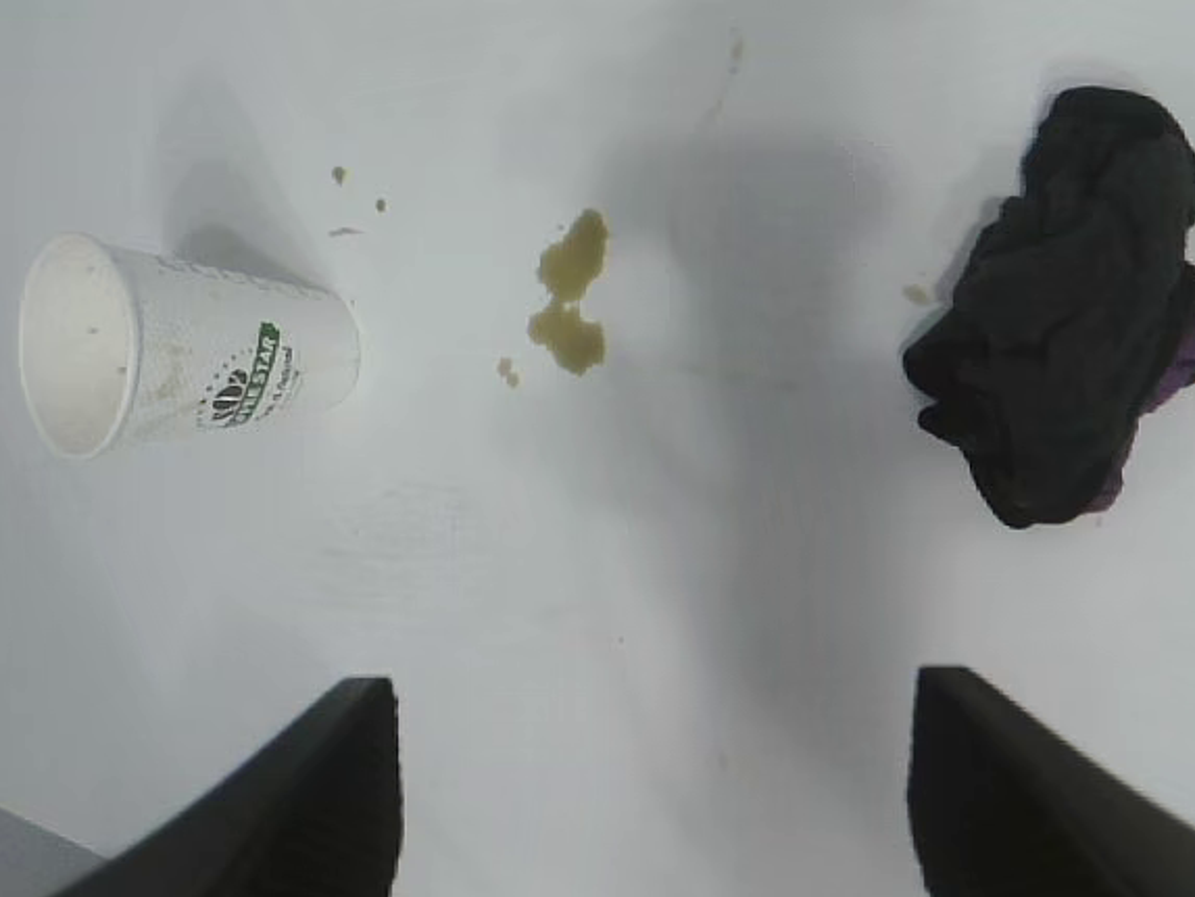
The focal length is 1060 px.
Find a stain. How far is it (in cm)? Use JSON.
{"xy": [572, 261], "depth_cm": 41.3}
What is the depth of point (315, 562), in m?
0.507
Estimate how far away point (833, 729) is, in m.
0.360
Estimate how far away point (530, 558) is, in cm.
43.2
